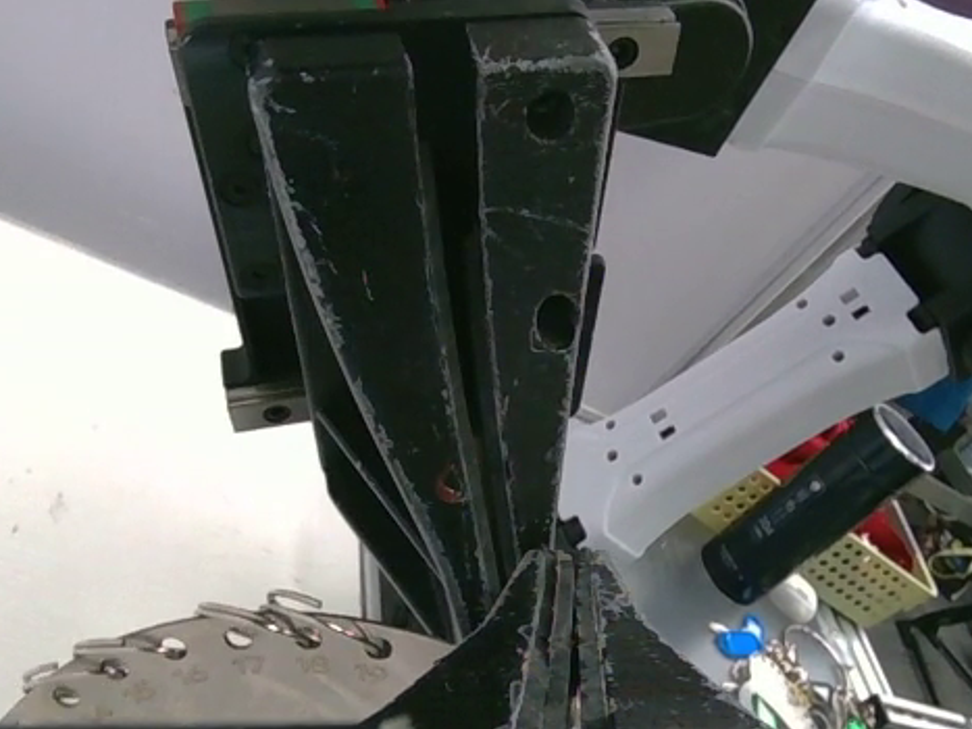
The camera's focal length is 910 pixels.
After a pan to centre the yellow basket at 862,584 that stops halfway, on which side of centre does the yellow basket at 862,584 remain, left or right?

right

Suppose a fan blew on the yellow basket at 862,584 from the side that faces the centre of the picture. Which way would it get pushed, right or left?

right

